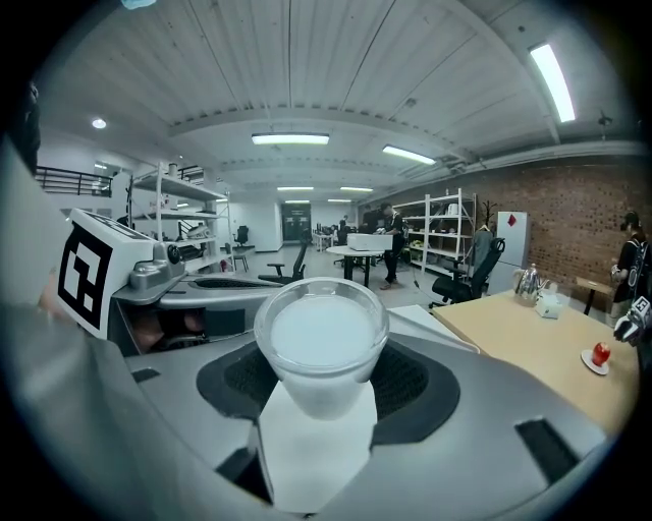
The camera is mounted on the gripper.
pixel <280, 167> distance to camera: 3.4 m.
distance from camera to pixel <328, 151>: 3.0 m.
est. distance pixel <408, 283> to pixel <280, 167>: 4.0 m.
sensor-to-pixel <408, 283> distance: 2.9 m.
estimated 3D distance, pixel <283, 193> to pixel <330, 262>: 3.2 m.
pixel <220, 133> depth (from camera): 1.9 m.
